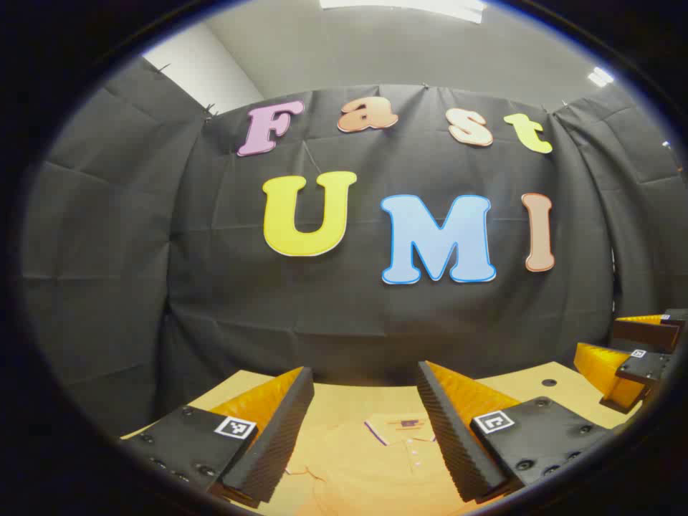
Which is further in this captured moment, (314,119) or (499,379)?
(314,119)

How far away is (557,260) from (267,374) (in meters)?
1.20

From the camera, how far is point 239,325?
2.505 feet

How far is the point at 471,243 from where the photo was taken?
643 mm

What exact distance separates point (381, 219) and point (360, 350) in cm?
48.5

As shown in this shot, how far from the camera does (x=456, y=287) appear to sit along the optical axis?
2.128ft

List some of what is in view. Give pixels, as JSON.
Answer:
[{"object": "polo shirt", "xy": [361, 459]}, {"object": "wooden table", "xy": [551, 390]}]

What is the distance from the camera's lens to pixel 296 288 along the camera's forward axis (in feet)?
2.43

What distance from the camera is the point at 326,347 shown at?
701 mm

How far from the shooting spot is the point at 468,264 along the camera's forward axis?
640mm

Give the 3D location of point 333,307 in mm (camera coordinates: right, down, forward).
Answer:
(-34, 179, 712)

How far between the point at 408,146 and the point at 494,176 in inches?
13.16

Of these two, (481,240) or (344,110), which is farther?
(344,110)

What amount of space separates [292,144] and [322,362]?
3.059 ft

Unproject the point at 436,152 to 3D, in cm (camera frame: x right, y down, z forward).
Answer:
(32.4, -43.7, 69.5)

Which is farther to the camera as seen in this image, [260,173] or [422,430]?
[260,173]

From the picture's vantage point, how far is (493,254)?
0.63 meters

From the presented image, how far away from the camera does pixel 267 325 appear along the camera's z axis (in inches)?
29.37
